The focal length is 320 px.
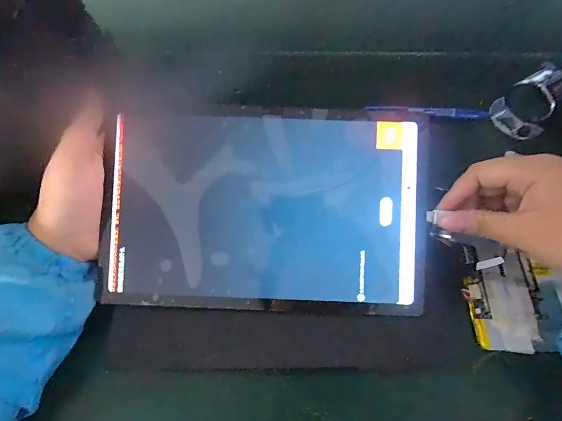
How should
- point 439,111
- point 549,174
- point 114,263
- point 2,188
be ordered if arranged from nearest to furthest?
point 549,174
point 114,263
point 2,188
point 439,111

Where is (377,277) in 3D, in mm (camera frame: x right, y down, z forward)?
(71, 50, 243)

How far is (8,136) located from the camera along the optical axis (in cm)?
26.9

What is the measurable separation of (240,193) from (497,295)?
0.219 meters

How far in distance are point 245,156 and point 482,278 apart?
21.5 cm

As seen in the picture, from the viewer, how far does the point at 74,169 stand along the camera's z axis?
21.2 cm

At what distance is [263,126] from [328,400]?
0.689 ft

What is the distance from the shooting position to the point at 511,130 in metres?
0.348

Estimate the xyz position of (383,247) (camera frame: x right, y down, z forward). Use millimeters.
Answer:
(76, 27, 244)

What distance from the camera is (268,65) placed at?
51.7 centimetres

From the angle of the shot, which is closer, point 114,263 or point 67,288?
point 67,288

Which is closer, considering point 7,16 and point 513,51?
point 7,16

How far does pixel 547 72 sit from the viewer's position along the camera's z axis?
31.3cm

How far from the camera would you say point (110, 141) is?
24.2 centimetres

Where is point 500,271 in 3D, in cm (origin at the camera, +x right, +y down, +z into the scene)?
(17.8, 5.0, 26.9)

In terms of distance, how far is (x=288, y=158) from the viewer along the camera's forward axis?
0.241 meters

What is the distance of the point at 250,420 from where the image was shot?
0.235 metres

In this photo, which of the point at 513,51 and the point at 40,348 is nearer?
the point at 40,348

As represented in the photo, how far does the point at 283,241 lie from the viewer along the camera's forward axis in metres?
0.244

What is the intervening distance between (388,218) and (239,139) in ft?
0.414

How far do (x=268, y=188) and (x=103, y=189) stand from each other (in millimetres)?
122

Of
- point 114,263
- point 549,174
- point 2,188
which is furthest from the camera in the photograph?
point 2,188

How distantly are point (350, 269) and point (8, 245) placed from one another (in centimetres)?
23.3
